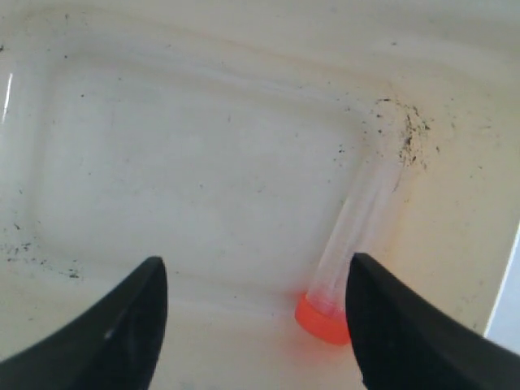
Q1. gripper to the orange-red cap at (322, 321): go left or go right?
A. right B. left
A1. A. right

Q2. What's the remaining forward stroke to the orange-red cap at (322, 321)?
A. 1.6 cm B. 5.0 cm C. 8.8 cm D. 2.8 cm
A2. C. 8.8 cm

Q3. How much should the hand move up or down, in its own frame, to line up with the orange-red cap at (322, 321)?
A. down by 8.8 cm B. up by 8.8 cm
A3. A. down by 8.8 cm

